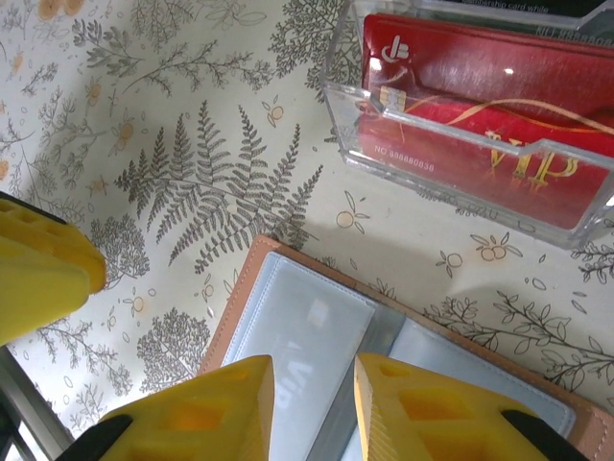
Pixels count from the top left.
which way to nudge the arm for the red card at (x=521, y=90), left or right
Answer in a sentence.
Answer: To grasp the red card at (x=521, y=90), the jaws have to slide right.
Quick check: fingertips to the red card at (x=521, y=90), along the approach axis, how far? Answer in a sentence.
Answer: Along the gripper's pointing direction, the red card at (x=521, y=90) lies ahead of the fingertips by 52 millimetres.
